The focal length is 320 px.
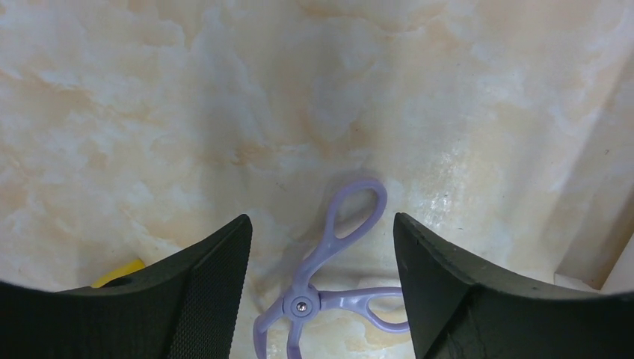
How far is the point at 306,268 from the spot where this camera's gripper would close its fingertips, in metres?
0.033

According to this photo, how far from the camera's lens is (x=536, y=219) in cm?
16.7

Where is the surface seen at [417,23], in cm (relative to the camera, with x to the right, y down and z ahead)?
(4.2, -6.9, 14.3)

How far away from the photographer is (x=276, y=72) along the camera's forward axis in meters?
0.148

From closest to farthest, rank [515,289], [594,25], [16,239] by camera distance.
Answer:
[515,289], [594,25], [16,239]

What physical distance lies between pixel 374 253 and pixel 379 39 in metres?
0.106

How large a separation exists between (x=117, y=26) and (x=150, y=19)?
1.6 cm

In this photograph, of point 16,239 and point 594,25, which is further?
point 16,239

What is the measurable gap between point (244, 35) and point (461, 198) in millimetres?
131

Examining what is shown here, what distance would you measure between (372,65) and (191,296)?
0.119 metres

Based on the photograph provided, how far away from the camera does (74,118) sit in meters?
0.153

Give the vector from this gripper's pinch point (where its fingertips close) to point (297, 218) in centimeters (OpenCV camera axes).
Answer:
(-1.3, 0.1, 1.8)

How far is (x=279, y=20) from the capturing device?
0.142 m

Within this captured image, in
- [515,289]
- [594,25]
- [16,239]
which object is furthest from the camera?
[16,239]

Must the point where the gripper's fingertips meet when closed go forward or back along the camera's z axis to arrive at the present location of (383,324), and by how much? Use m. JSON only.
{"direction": "forward", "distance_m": 0.021}

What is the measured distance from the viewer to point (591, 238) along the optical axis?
170mm

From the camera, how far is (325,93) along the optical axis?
150 mm

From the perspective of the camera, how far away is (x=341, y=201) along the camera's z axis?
0.539 feet

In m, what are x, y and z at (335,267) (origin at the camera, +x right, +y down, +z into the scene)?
(0.007, 0.047, 0.174)

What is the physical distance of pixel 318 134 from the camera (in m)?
0.156

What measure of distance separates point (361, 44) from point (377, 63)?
0.036 ft

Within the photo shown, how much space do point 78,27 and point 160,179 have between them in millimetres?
76

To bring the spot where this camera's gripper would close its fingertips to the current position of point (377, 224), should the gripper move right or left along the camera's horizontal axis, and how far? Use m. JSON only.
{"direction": "right", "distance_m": 0.028}

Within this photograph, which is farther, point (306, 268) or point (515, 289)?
point (306, 268)

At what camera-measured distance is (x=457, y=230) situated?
16.9cm

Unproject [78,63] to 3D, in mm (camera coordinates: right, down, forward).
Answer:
(-112, -53, 147)

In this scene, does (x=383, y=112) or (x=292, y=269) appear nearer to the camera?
(x=383, y=112)
